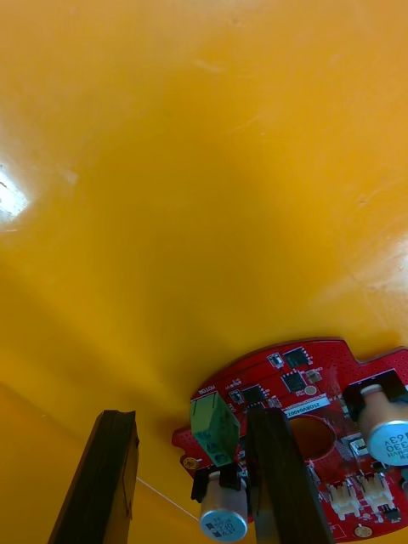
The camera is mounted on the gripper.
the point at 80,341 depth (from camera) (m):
0.10
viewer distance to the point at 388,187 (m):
0.08
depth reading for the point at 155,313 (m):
0.10
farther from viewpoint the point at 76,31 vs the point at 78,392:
point at 78,392
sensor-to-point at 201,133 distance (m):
0.07
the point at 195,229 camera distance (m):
0.08
